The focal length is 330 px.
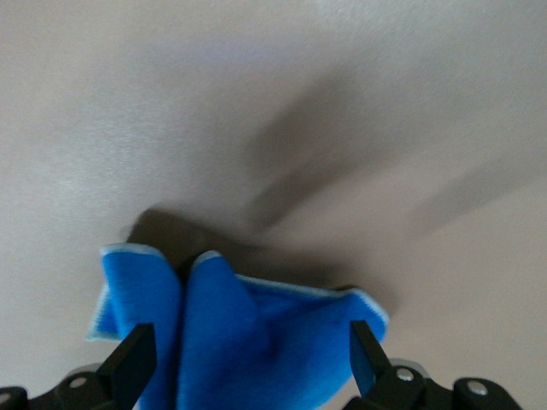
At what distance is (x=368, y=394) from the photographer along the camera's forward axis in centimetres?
9.2

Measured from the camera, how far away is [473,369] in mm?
242

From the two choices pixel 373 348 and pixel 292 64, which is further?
pixel 292 64

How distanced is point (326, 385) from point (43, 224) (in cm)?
20.0

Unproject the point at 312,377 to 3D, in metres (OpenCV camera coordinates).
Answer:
(0.020, 0.093, 0.179)

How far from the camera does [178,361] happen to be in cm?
17.2

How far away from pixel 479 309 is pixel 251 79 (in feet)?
0.656

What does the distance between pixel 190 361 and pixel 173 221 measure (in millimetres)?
79

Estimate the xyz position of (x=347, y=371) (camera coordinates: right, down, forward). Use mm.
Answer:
(41, 95, 189)

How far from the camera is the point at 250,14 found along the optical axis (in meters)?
0.140

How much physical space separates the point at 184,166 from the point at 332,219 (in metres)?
0.087

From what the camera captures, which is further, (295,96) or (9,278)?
(9,278)

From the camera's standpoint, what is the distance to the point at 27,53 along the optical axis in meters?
0.157

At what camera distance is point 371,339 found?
0.128 m

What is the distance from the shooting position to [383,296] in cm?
21.4

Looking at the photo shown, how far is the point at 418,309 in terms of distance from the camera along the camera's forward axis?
0.712ft

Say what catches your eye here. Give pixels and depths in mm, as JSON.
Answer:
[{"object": "cloth", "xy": [247, 342], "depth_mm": 182}]

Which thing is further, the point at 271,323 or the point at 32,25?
the point at 271,323
